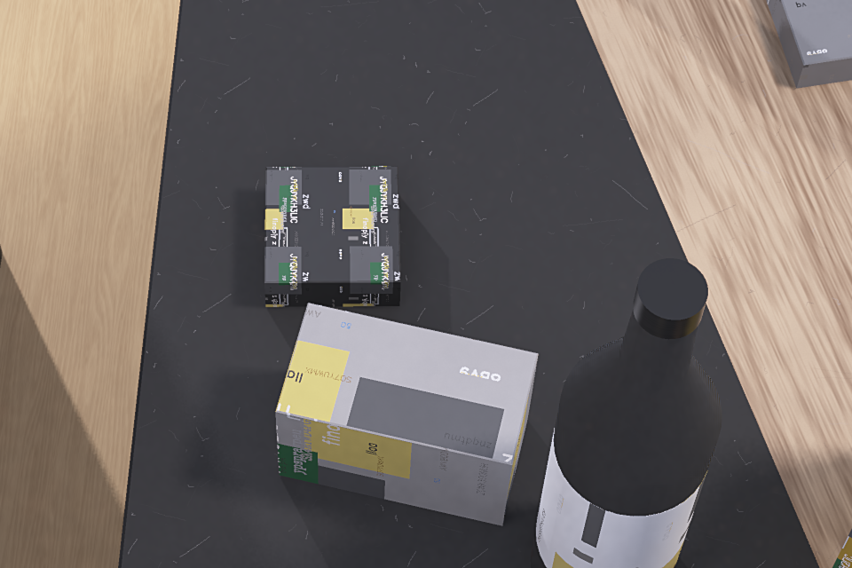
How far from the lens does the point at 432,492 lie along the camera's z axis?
46.95 inches

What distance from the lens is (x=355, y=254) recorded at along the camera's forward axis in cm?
125.8

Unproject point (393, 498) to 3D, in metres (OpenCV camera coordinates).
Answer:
(-0.018, 0.117, 1.211)

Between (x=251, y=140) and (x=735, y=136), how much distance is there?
29.0cm

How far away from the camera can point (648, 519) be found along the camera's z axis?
1057 millimetres

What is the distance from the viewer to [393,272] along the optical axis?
4.110 feet

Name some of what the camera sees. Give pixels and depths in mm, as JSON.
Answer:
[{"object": "bottle", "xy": [633, 436], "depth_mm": 1004}]

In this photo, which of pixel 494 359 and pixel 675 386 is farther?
pixel 494 359

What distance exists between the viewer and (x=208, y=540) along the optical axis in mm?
1200

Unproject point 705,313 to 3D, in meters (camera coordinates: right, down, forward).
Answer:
(0.160, 0.017, 1.280)

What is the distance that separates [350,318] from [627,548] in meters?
0.20

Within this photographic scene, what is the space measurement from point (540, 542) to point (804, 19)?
39.5 cm

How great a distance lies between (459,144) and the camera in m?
1.33

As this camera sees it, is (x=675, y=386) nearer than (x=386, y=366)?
Yes

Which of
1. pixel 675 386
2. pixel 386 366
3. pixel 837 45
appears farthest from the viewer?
pixel 837 45

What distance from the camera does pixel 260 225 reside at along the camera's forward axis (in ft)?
4.26

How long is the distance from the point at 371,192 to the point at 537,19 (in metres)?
0.18

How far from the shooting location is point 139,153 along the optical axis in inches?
80.30
